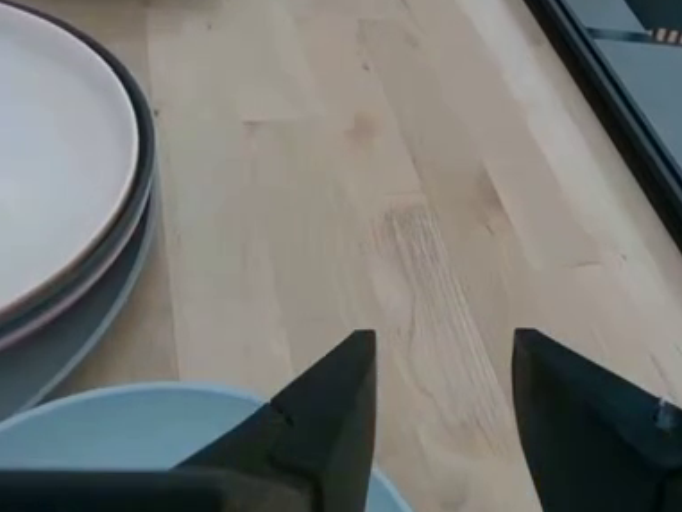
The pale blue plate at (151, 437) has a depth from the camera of 209 millimetres.
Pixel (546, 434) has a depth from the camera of 85 millimetres.
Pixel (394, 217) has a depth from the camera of 304 millimetres.
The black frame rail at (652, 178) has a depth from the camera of 361 millimetres.
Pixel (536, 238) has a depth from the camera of 317 millimetres.
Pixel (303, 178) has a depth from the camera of 306 millimetres.
